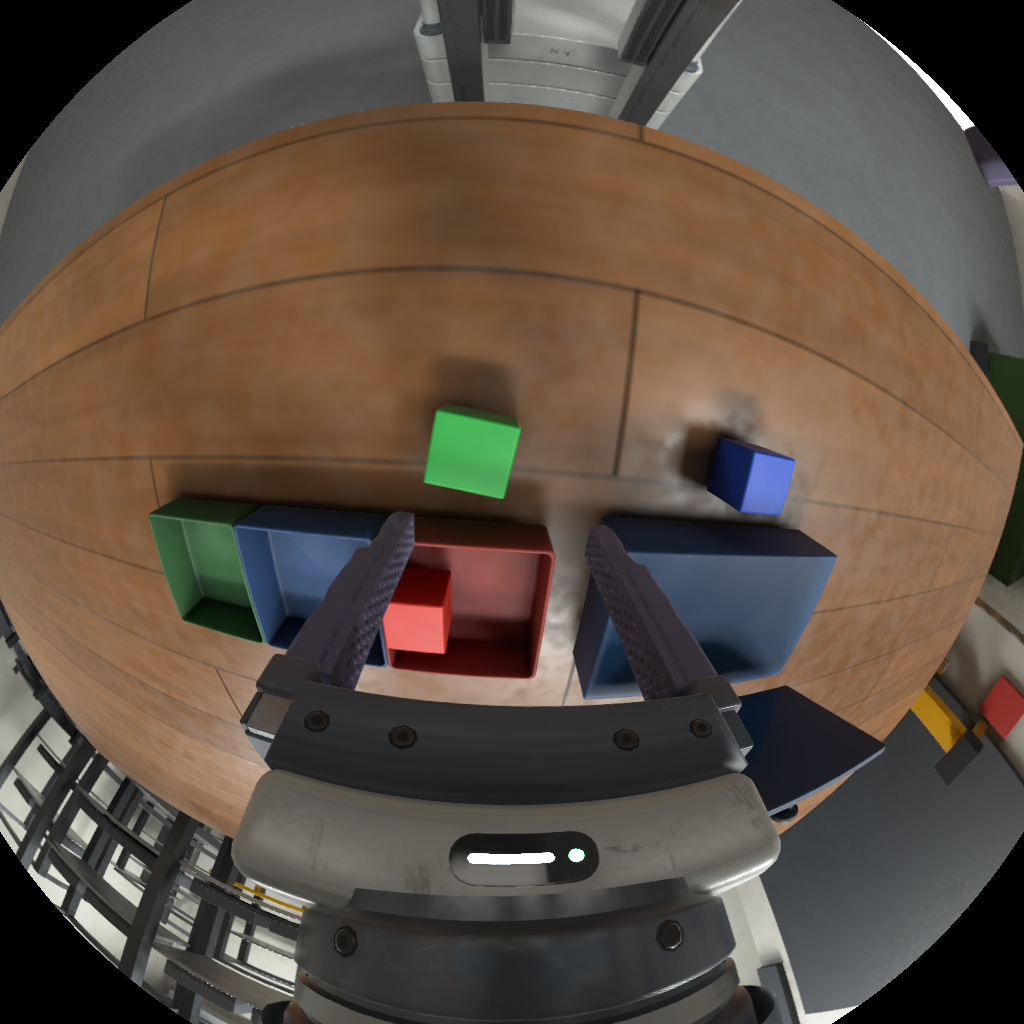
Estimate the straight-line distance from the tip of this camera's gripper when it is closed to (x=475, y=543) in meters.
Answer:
0.067

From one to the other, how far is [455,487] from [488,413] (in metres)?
0.056

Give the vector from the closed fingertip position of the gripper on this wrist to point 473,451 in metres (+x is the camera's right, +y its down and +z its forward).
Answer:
(-0.017, -0.046, 0.038)

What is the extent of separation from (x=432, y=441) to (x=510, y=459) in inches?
1.82

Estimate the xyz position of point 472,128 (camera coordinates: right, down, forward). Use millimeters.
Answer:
(-29, -281, 159)

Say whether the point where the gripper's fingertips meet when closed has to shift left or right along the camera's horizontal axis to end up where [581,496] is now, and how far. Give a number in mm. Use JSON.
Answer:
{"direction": "right", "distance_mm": 56}

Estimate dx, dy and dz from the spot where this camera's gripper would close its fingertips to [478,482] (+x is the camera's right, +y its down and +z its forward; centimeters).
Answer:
(-1.5, -2.8, 4.5)

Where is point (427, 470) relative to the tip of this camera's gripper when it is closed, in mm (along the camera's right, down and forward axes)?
(-45, -35, 42)

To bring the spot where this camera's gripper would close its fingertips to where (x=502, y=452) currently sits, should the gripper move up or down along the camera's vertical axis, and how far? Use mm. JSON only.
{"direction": "up", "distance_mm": 45}

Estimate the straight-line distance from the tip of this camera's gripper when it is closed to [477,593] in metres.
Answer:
0.137

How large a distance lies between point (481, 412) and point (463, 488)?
0.053 m

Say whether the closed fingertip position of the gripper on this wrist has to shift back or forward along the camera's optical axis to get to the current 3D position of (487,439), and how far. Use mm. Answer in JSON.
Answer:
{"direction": "forward", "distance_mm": 36}

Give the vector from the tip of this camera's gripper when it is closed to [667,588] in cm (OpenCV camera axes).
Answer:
(11.0, 4.1, 6.0)

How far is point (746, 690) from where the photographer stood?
14.60 inches

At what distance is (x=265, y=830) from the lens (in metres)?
0.027

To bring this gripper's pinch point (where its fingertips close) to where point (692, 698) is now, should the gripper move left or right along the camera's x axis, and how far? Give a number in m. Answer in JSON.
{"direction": "right", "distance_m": 0.041}

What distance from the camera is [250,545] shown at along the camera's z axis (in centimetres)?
23.9

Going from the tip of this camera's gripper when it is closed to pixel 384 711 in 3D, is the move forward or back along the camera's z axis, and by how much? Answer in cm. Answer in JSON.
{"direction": "back", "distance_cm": 11.5}

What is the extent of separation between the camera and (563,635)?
1.029ft

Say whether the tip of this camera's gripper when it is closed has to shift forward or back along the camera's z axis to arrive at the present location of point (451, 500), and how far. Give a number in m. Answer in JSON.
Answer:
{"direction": "forward", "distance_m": 0.096}
